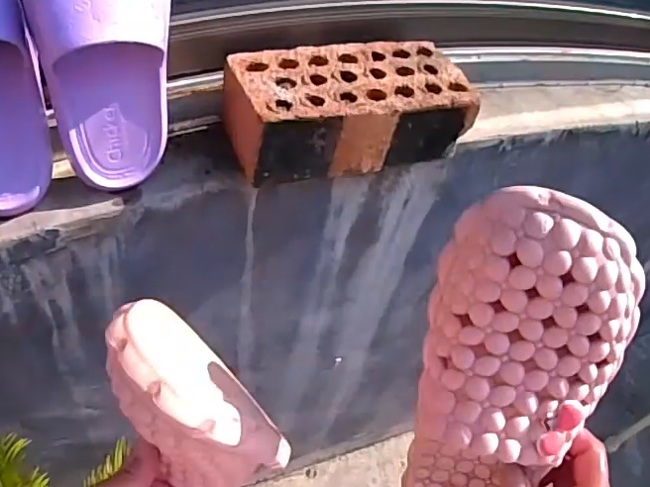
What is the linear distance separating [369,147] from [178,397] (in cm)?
36.7

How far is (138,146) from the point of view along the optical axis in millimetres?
522

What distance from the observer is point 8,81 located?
17.94 inches

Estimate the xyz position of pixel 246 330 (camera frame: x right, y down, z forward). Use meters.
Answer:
(-0.104, 0.116, 0.802)

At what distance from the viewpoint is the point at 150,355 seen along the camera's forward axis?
27.2 centimetres

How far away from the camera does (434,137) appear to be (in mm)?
606

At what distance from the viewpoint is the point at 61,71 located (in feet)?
1.45

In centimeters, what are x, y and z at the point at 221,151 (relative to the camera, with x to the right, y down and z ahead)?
(-9.8, -9.1, 58.7)

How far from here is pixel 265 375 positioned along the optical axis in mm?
935

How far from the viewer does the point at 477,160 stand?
2.347 ft

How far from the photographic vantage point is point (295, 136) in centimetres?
52.9

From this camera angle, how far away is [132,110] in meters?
0.50

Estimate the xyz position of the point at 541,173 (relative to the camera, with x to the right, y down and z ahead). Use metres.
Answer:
(0.294, -0.105, 0.801)
